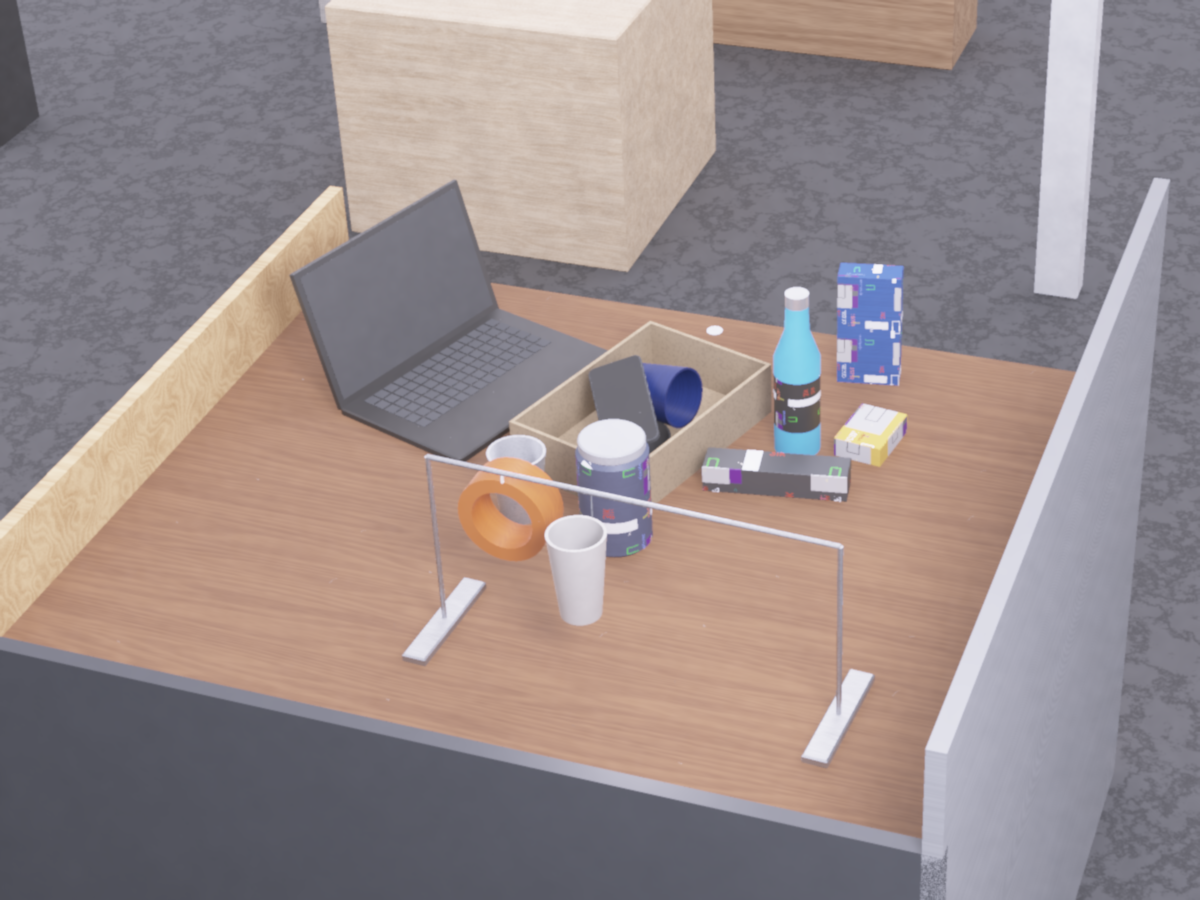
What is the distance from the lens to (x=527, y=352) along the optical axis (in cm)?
332.2

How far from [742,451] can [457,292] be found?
21.55 inches

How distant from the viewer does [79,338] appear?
15.804ft

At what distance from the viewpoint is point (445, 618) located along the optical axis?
9.296 ft

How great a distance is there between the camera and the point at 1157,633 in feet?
12.70

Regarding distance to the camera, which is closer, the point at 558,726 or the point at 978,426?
the point at 558,726

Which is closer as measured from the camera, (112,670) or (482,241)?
(112,670)

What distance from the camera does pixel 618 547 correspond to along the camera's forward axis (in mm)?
2921

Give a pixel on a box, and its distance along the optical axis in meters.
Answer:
(776,474), 3.008 meters

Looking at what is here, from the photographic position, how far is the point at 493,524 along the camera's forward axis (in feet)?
9.04

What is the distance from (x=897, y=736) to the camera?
2.64 m

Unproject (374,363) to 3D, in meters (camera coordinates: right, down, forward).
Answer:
(-0.308, -0.118, 3.265)

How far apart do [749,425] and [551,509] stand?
0.53 meters

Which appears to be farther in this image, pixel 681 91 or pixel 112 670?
pixel 681 91

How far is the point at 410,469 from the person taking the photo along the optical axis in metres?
3.12

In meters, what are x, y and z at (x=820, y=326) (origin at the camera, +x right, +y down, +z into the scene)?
(0.435, -0.244, 4.716)

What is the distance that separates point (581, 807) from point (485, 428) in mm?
893

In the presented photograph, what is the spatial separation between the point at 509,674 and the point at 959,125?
9.766ft
